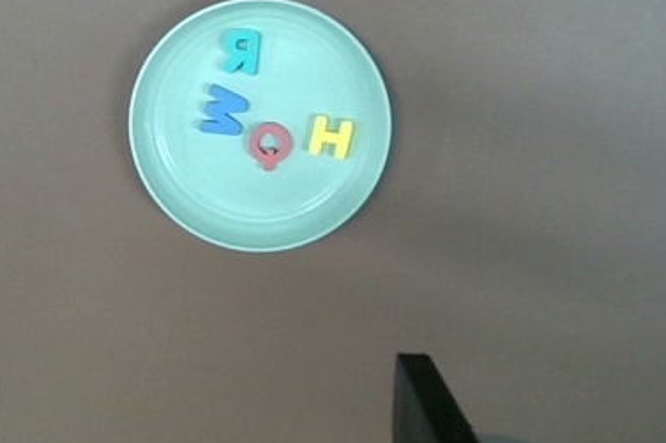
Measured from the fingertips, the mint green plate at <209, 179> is 39.5 centimetres away.
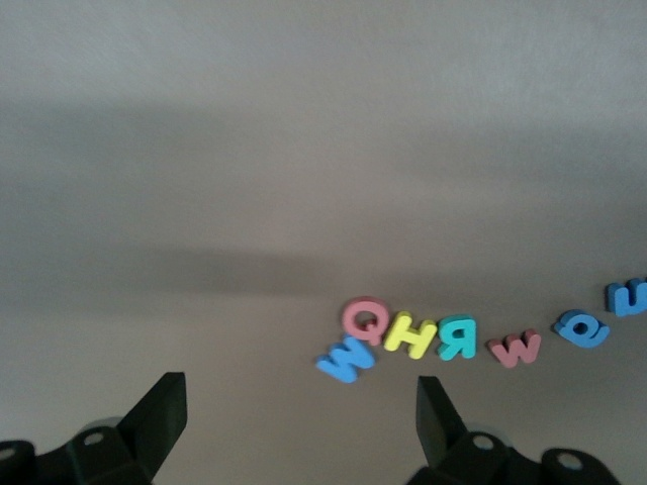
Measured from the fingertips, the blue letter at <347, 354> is 13.5 centimetres away.
